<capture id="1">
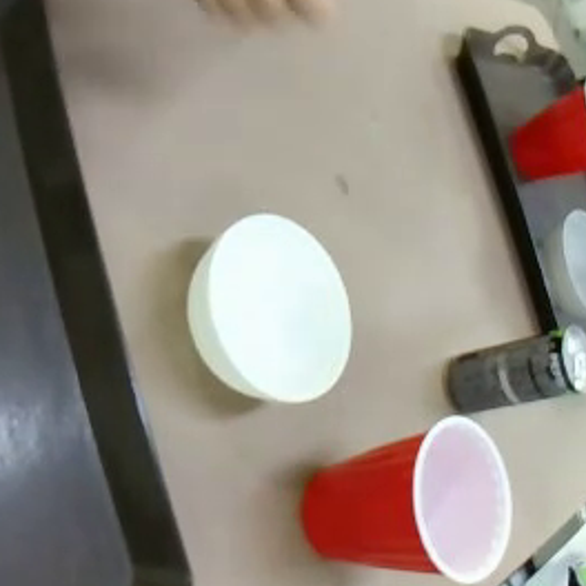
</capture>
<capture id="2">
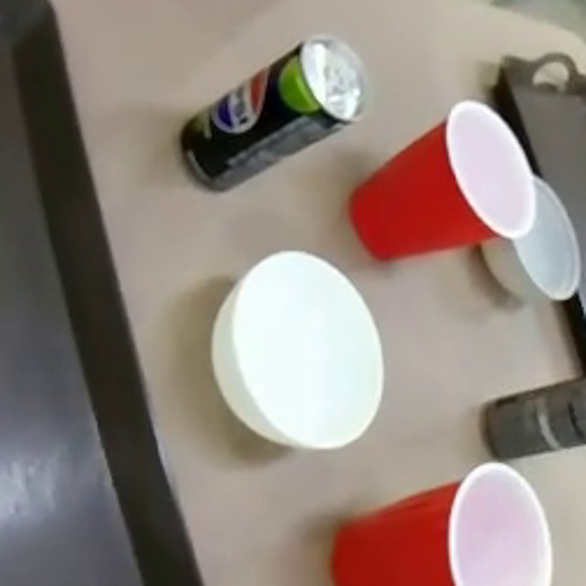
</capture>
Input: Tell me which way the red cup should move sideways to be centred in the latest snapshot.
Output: Left
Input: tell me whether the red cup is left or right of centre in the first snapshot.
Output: Right
